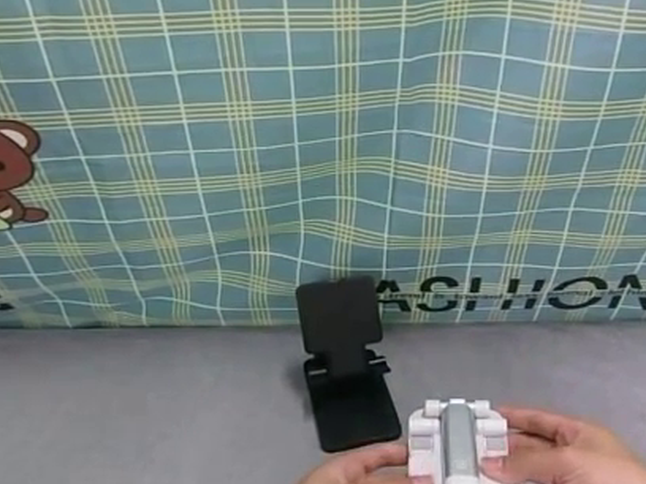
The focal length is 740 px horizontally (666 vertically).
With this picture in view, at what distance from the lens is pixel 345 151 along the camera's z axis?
59.4cm

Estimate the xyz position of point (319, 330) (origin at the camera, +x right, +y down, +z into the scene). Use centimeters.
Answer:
(-0.2, 8.2, 63.7)

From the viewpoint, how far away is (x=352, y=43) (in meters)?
0.51

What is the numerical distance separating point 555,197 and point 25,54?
41.2 cm

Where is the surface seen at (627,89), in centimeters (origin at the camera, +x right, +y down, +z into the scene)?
(22.2, -12.2, 51.6)

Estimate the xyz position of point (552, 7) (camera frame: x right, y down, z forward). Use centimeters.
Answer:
(15.8, -17.9, 49.1)

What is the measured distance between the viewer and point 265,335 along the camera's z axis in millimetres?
782

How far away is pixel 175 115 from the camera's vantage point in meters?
0.54

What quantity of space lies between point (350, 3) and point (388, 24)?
3.3 cm

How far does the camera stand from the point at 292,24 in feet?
1.61

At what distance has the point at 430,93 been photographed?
556 mm

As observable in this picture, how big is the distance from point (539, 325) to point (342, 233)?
244mm

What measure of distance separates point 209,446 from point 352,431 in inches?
4.80

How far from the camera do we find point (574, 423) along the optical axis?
47.0cm

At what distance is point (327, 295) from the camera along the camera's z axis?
0.62 meters

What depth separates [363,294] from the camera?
0.63 meters
